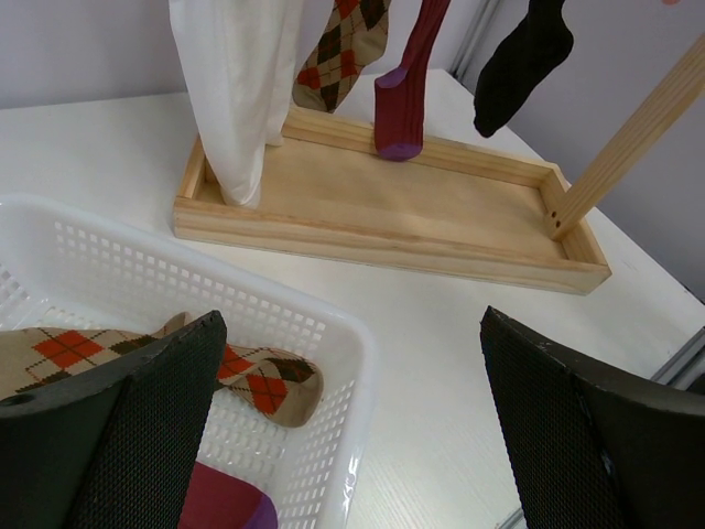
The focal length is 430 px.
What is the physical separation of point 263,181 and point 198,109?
186 millimetres

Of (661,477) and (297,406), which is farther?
(297,406)

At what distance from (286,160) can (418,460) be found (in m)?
0.432

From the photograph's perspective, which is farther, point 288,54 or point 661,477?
point 288,54

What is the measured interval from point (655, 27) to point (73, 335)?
36.19 inches

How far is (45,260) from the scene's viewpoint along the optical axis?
38.2 cm

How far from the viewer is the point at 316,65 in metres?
0.608

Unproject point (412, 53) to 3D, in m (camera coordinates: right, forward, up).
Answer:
(0.073, 0.551, 0.276)

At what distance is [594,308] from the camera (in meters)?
0.615

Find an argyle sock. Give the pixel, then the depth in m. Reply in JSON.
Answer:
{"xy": [342, 50], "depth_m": 0.573}

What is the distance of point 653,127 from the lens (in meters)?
0.519

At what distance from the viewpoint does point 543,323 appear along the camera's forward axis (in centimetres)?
56.9

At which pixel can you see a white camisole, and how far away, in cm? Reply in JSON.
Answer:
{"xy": [237, 88], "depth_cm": 43.3}

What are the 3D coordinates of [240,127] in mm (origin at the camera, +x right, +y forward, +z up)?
(-122, 452, 148)

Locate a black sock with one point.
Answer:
(518, 66)

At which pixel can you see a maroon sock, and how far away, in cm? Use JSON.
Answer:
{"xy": [399, 99], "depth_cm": 61.4}

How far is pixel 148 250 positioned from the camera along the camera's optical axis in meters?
0.363

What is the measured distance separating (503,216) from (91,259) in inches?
22.15

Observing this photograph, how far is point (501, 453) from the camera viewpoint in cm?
44.1

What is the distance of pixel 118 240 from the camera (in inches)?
14.27

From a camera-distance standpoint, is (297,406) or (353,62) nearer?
(297,406)
